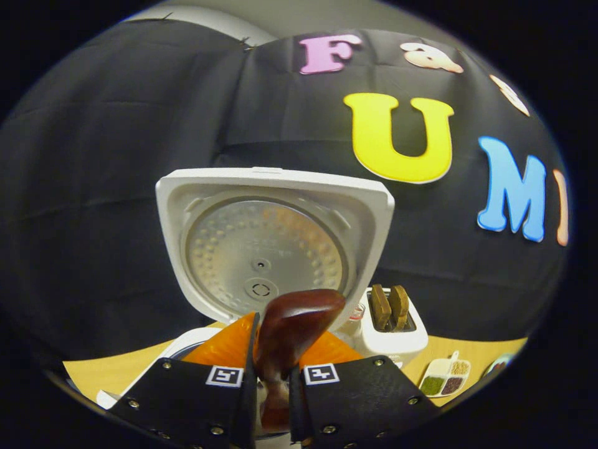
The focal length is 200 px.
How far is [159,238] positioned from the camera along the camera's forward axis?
2.395 feet

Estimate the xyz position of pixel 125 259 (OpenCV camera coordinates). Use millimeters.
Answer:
(-812, 189, 674)

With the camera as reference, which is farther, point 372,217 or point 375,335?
point 375,335

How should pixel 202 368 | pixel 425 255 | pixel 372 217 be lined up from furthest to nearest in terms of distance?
pixel 425 255 > pixel 372 217 > pixel 202 368

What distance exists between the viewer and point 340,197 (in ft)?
0.534

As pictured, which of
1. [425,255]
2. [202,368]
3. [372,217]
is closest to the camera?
[202,368]

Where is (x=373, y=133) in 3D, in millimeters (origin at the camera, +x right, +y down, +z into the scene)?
(222, -291, 494)

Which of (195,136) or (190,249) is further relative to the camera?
(195,136)

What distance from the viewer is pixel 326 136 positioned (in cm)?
58.0

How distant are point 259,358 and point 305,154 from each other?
62.4 centimetres

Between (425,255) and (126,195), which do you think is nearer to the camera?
(425,255)

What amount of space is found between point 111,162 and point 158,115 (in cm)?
34.6

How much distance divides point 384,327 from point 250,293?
226 mm

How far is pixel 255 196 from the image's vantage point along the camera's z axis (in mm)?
167

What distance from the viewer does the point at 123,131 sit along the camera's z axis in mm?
541

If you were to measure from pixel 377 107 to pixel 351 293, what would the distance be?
0.581 metres

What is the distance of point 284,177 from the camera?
161 millimetres

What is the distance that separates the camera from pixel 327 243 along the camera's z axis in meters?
0.177

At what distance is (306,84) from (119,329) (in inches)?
59.44

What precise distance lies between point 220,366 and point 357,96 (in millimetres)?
711

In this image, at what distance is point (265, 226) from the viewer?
178 millimetres

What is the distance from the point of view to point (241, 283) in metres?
0.203

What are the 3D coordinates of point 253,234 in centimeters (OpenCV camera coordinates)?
(-4.2, 1.1, 18.3)
